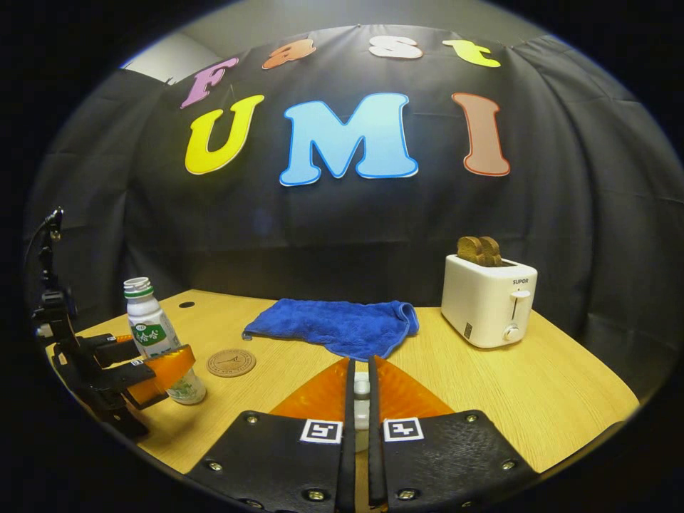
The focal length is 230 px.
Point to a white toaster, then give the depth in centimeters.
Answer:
(489, 299), 30.5 centimeters

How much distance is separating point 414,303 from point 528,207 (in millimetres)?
479

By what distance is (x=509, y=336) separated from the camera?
286 millimetres

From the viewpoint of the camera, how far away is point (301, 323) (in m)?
0.433

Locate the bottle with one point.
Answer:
(148, 320)

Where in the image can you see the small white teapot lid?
(361, 390)

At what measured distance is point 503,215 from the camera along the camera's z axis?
0.512m

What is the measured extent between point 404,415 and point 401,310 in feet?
1.231

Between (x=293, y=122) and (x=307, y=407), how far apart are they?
2.404 ft

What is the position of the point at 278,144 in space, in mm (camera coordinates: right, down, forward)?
(-193, -375, 585)

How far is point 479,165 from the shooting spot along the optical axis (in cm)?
49.8

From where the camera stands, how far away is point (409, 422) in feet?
0.201

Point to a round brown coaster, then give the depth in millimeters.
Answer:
(231, 362), 314 millimeters

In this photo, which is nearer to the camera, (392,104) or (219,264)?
(392,104)

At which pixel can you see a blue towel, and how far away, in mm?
(335, 324), 442 mm

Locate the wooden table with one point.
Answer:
(539, 385)

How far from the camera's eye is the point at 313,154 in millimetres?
572

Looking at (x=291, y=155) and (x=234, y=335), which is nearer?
(x=234, y=335)

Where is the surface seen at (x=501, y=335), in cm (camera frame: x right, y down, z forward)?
(27.2, 15.3, 29.6)

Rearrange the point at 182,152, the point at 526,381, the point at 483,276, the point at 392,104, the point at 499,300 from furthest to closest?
the point at 182,152 > the point at 392,104 > the point at 483,276 > the point at 499,300 > the point at 526,381

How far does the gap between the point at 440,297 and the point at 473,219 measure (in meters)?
0.263

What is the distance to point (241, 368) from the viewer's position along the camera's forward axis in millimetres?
301

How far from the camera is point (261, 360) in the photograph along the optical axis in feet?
1.116
